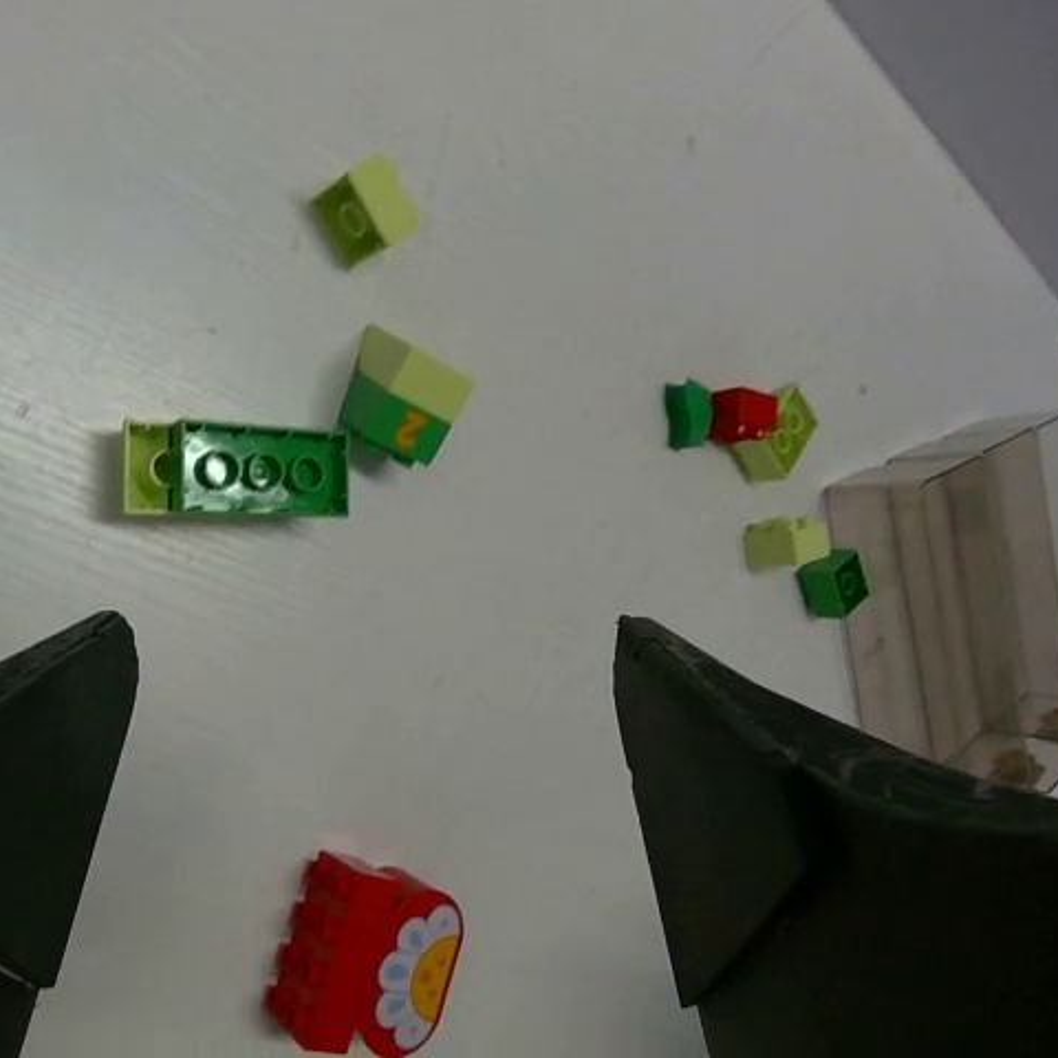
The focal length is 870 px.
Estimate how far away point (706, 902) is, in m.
0.103
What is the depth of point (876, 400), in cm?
57.1
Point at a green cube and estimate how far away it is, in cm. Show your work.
Position in the image: (834, 580)
Opposite edges: (803, 595), (864, 576)
Span in the image = √((864 − 803)² + (595 − 576)²) = 64 px
True span ≈ 3.9 cm
Distance from the camera = focal length × true span ÷ span in the image = 870 × 3.9 ÷ 64 = 53.0 cm
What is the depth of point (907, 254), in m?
0.596
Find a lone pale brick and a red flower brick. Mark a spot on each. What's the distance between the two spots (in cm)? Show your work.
Lone pale brick: at (366, 210), depth ≈ 32.7 cm
Red flower brick: at (366, 957), depth ≈ 32.0 cm
Difference across the image ≈ 28.0 cm
Depth difference = 32.7 − 32.0 = 0.7 cm
Total distance = √(difference across the image² + depth difference²) = √(28.0² + 0.7²) = 28.0 cm
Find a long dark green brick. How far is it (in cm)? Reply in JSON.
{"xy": [258, 470], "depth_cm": 30.8}
